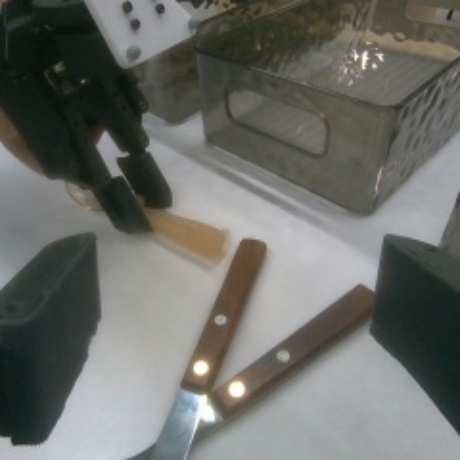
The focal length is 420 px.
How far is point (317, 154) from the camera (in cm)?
27.3
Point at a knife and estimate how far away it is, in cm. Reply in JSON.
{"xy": [347, 313], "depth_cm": 20.4}
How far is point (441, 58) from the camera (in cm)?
41.4
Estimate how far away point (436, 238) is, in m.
0.248
